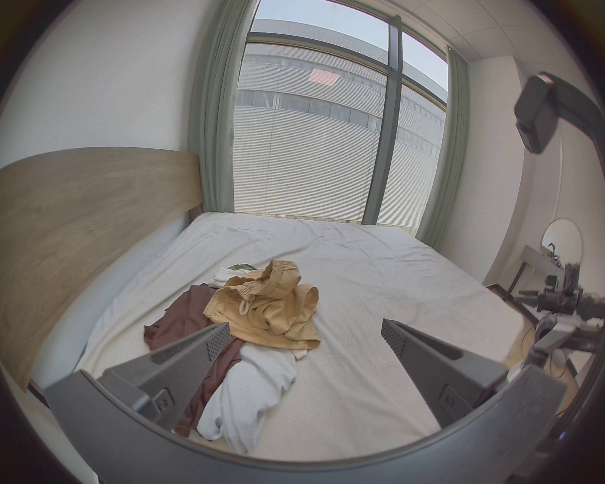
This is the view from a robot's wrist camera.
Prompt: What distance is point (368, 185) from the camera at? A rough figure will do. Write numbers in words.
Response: Sixty-three inches

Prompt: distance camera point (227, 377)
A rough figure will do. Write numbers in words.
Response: Ten inches

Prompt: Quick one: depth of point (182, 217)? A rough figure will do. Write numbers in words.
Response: Forty inches

